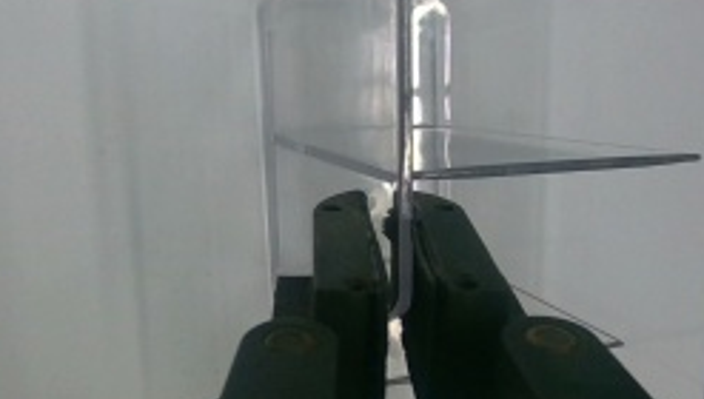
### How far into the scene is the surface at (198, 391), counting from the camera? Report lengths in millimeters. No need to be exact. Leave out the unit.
188

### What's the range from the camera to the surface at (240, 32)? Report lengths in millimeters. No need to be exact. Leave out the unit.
180

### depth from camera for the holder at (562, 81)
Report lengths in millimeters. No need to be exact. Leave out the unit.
224

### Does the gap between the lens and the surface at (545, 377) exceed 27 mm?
Yes

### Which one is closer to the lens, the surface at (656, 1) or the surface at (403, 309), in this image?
surface at (403, 309)

